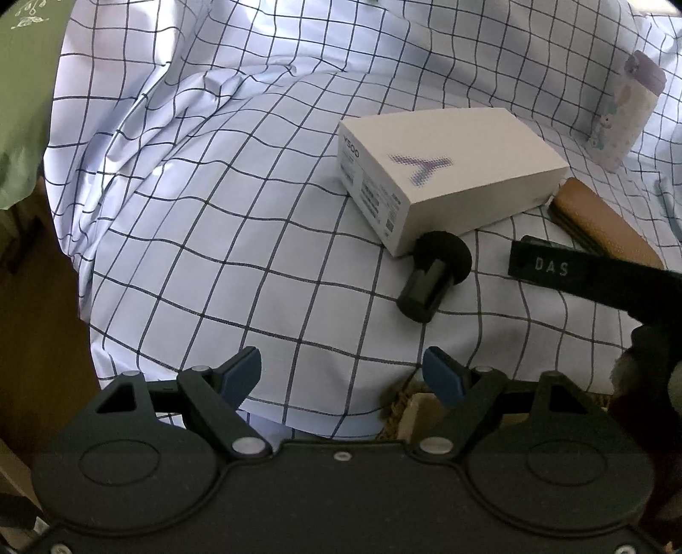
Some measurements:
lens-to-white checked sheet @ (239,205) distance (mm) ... 221
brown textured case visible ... Yes
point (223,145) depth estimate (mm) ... 244
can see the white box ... Yes
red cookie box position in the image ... Not in this picture
